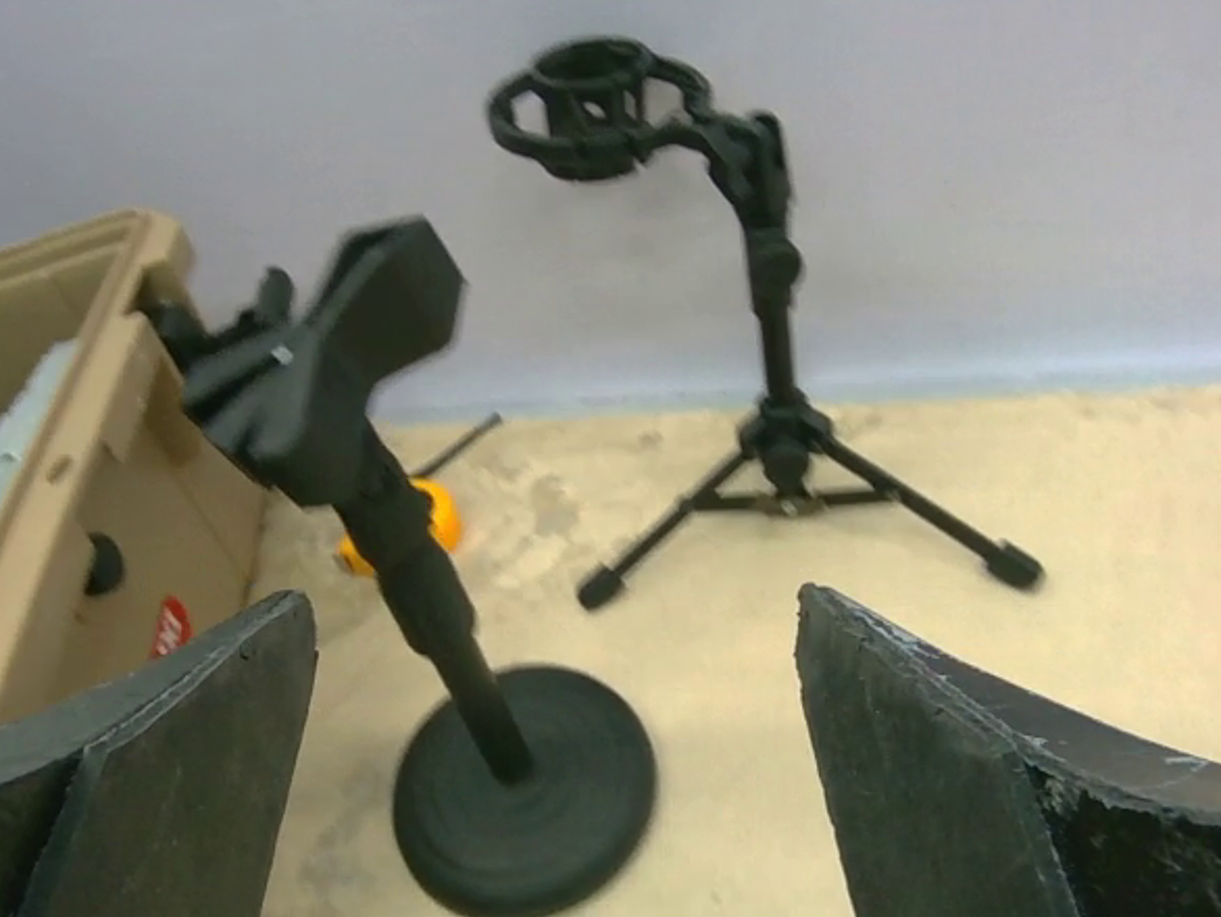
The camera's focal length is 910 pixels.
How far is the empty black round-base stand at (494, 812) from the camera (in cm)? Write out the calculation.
Physical span ~ 10.7 cm
Edge pixels: (407, 862), (645, 728)
Span in pixels = sqrt((645 - 407)**2 + (862 - 728)**2) = 273 px
Depth = focal length * physical span / span in pixels = 910 * 10.7 / 273 = 35.7 cm
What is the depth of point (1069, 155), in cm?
41.2
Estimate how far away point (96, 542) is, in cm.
33.3
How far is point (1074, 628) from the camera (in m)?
0.368
